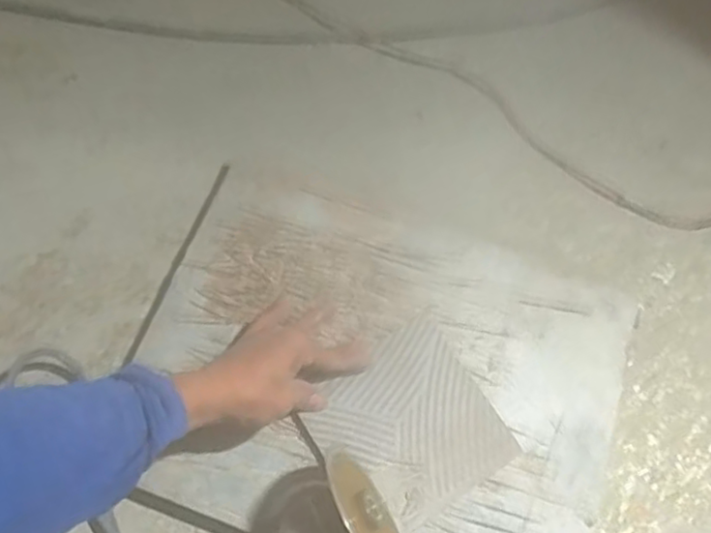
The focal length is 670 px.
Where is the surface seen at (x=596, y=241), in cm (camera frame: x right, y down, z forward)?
(25.3, -2.6, 70.4)

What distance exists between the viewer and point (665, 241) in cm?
71.3

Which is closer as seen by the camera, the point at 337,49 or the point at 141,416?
the point at 141,416

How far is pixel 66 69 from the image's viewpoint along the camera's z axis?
2.414 feet

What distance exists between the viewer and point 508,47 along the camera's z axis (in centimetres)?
82.7

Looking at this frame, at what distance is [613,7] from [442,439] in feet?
2.059

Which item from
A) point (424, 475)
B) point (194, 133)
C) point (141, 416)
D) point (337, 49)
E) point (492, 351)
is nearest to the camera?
point (141, 416)

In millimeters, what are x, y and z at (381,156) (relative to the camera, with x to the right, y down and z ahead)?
(28, -120, 725)

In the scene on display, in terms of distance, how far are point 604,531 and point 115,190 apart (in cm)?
56.9

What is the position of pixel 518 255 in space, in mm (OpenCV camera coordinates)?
(163, -11, 671)

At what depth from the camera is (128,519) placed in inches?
21.65

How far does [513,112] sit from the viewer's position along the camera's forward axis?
2.572 feet

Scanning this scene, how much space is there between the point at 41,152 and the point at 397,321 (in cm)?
41.4

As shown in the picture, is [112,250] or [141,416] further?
[112,250]

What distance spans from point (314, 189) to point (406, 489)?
0.309m

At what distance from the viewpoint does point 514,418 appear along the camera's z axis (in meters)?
0.594

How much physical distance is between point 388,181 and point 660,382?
33.3 centimetres

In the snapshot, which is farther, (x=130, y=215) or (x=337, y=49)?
(x=337, y=49)

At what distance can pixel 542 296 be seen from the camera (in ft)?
2.129

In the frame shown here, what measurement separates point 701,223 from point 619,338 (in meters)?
0.188

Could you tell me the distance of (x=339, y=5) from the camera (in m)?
0.916

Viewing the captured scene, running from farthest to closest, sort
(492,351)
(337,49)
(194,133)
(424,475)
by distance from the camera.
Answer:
(337,49), (194,133), (492,351), (424,475)

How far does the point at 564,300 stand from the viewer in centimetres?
64.9
